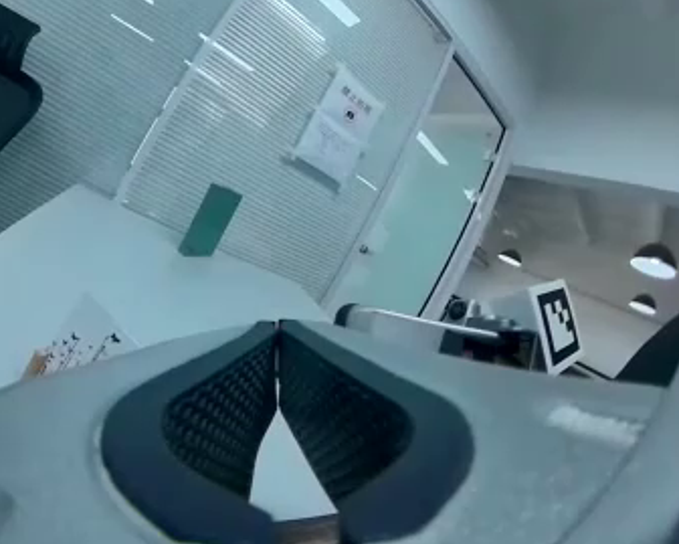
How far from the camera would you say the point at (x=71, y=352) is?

0.25 m.

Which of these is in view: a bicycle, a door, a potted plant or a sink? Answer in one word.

Door

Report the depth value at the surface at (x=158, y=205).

1.01 m.

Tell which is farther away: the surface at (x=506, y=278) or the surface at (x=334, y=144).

The surface at (x=506, y=278).

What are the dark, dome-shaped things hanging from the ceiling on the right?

Pendant lamps

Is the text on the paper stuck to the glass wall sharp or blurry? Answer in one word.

Blurry

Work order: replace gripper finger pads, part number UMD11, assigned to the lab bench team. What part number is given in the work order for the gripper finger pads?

The part number given is UMD11.

